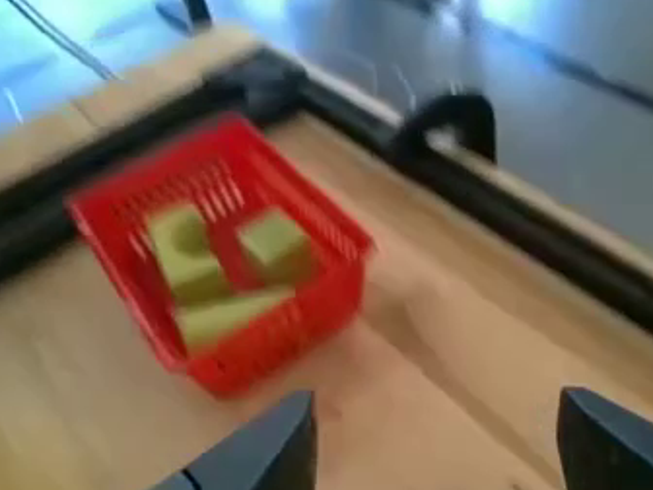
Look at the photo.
Q: Suppose the planner mirrors the frame horizontally. Which side, right or left, holds the red tray at 220,170? Answer in JSON.
A: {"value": "right"}
Q: To tow the red tray at 220,170 toward the nearer side edge of the picture, do you pull it left? Answer in JSON.
A: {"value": "yes"}
